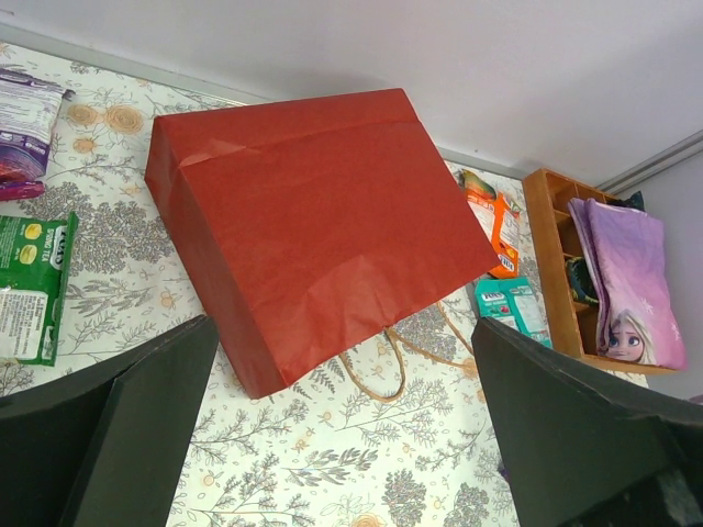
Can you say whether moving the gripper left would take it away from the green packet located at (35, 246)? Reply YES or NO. NO.
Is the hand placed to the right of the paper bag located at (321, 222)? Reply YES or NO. YES.
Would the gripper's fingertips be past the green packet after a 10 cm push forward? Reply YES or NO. NO.
